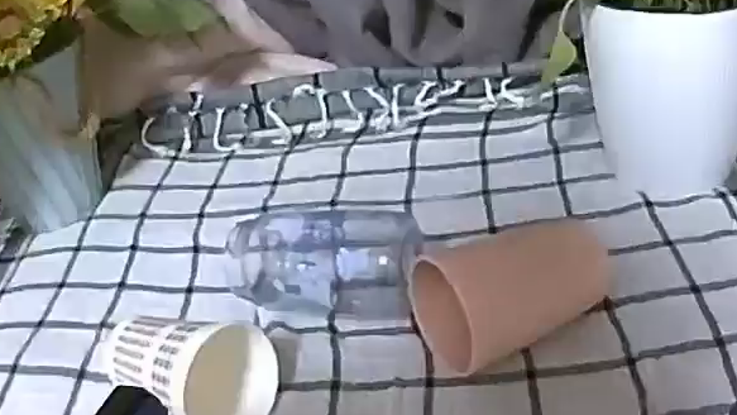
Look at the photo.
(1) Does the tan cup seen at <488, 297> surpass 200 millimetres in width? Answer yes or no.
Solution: no
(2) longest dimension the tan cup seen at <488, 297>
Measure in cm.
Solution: I'd say 12.2 centimetres.
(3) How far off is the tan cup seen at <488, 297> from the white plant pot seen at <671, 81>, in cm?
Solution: Approximately 22.2 centimetres.
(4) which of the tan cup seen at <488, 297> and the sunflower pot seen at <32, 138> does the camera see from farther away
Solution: That would be the sunflower pot.
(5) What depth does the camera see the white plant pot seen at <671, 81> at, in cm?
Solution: About 53.4 centimetres from the camera.
